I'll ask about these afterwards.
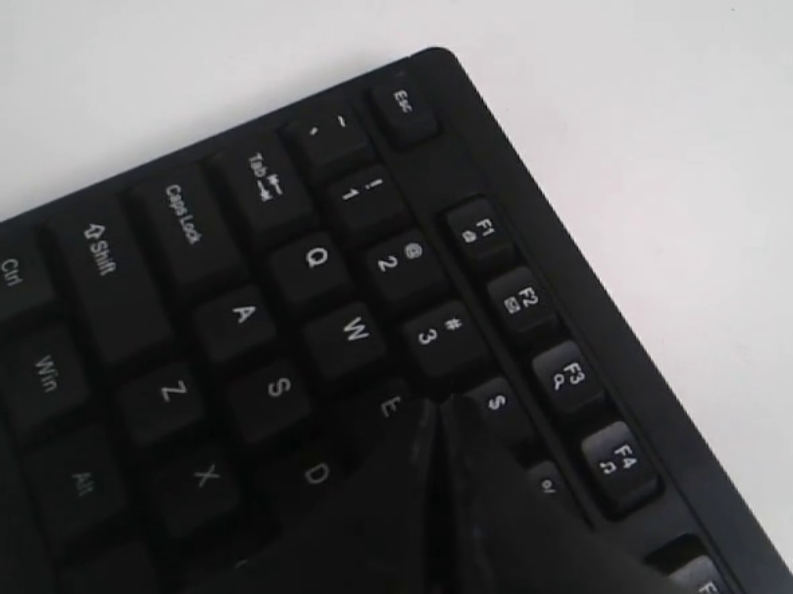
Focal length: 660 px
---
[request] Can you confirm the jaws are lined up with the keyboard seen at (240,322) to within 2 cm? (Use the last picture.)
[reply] nope
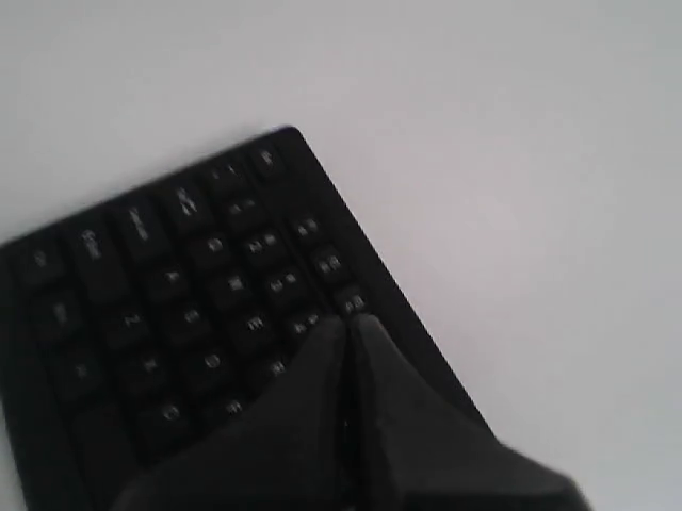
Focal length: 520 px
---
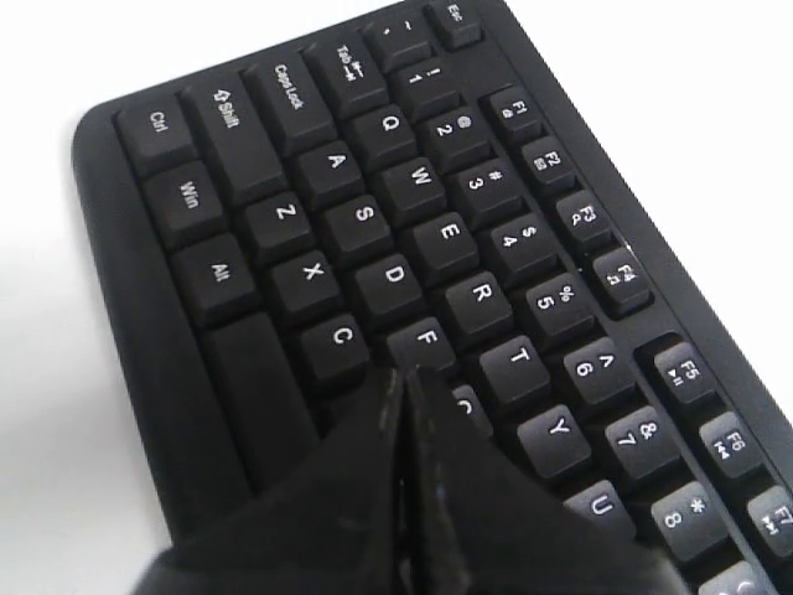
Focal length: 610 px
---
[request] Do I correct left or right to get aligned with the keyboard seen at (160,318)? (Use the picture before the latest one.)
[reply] left
